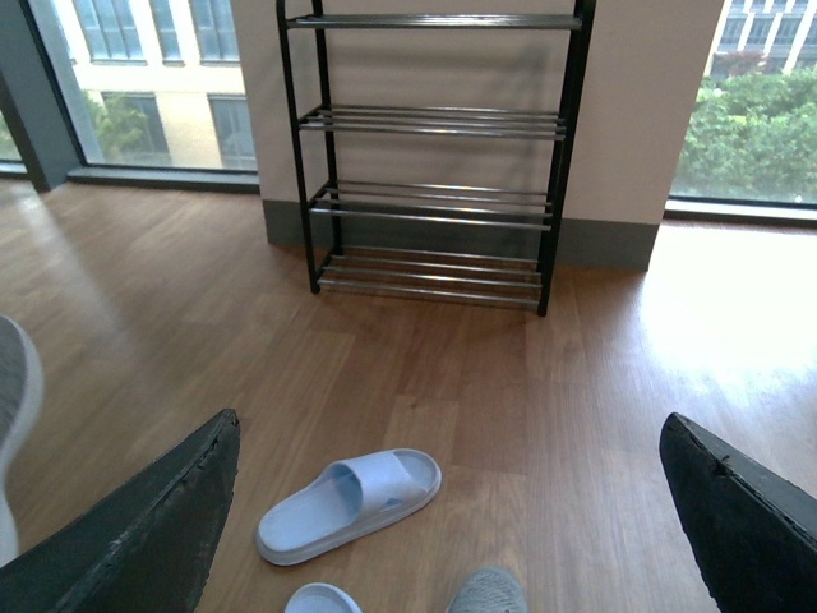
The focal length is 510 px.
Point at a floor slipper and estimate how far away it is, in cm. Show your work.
Pixel: (361, 494)
Edge pixels: (256, 538), (435, 462)
Size in pixels = sqrt((435 - 256)^2 + (538 - 462)^2) = 194 px
Physical size ≈ 24.9 cm
Depth = focal length * physical size / size in pixels = 510 * 24.9 / 194 = 65.5 cm
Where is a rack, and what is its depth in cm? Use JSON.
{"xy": [480, 277], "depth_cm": 120.3}
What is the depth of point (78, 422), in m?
0.786
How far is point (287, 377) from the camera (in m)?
0.876
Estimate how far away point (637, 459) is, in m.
0.729
